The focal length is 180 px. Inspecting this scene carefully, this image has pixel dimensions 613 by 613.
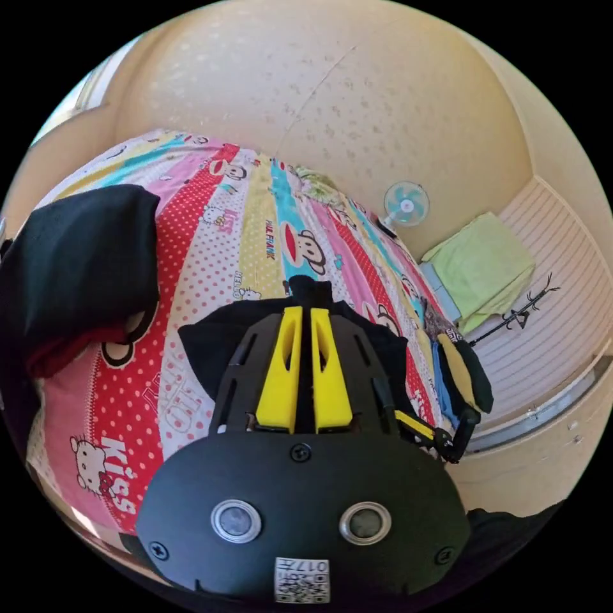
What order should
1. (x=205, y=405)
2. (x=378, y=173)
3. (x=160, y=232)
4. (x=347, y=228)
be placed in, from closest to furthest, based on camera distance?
(x=205, y=405), (x=160, y=232), (x=347, y=228), (x=378, y=173)

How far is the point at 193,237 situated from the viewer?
356mm

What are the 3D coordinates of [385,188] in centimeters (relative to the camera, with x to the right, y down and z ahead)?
(72.1, -116.5, 138.5)

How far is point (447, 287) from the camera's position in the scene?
73.45 inches

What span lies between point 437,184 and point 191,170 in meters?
2.125

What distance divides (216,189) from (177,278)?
0.431m

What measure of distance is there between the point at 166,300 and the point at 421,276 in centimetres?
151.4

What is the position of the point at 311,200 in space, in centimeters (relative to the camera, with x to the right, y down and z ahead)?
(1.2, -65.4, 94.9)

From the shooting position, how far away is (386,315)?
2.094ft

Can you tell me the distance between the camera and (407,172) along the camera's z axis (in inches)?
48.85

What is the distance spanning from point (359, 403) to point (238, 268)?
395mm

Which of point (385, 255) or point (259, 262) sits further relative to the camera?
point (385, 255)

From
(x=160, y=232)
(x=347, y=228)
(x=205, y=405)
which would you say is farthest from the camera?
(x=347, y=228)

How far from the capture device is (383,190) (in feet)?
4.609

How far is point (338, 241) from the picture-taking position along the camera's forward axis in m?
0.771

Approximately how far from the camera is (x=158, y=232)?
30.7 centimetres

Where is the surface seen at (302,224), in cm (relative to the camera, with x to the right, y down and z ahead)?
(-2.8, -35.0, 68.0)

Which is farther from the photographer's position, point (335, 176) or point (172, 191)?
point (335, 176)

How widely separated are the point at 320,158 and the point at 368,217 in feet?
2.113

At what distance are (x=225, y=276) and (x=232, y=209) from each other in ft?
0.960

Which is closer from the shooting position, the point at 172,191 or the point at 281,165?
the point at 172,191

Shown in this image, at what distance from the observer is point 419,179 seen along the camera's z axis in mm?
1297

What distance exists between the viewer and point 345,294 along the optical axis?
578mm
